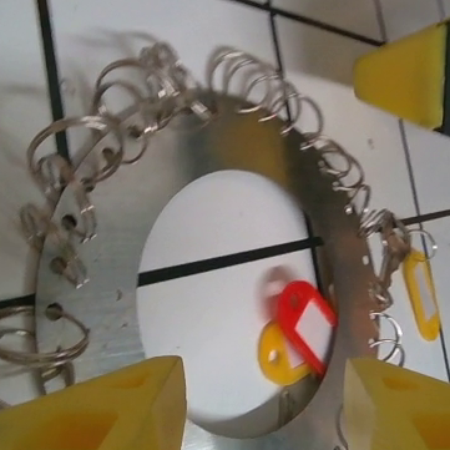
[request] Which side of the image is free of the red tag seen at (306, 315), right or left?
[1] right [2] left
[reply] [2]
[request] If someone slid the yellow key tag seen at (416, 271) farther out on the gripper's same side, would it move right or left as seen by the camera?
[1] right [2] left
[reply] [1]
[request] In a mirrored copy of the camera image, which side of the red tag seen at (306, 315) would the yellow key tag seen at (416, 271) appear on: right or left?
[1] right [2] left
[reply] [2]
